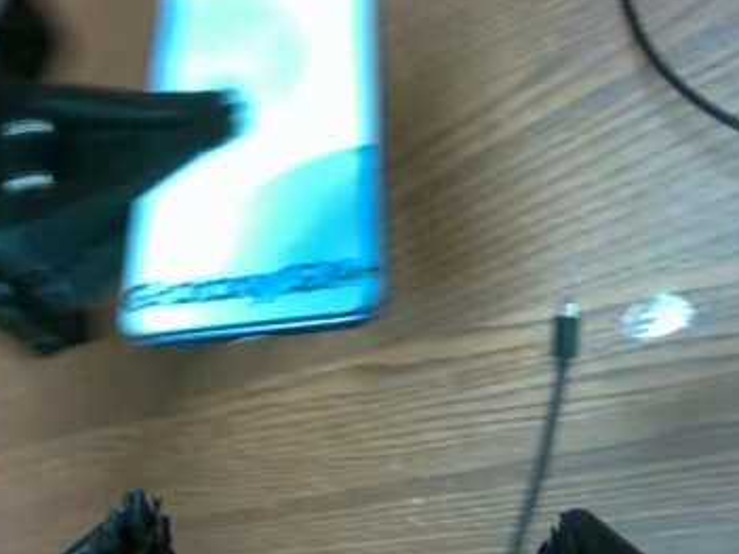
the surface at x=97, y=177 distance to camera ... 8 inches.
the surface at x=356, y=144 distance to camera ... 8 inches.
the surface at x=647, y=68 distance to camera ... 13 inches.
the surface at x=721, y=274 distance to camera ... 12 inches.
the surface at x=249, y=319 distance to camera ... 8 inches.
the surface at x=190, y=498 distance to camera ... 17 inches.
